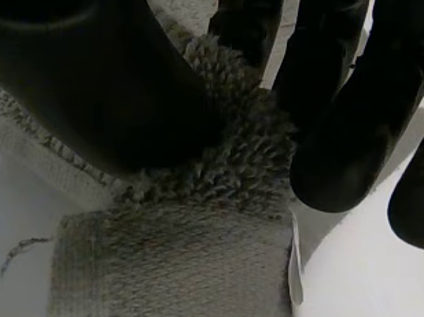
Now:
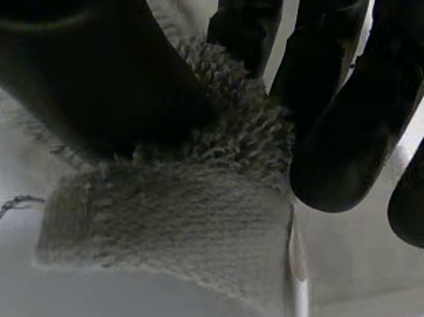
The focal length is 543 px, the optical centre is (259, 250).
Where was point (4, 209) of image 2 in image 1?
moved
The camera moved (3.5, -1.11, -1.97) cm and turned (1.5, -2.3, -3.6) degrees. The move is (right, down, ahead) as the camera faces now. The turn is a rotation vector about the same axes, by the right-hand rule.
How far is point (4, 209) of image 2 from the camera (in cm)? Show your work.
Match in image 1: it moved, so can't triangulate
Estimated depth ≈ 19.3 cm
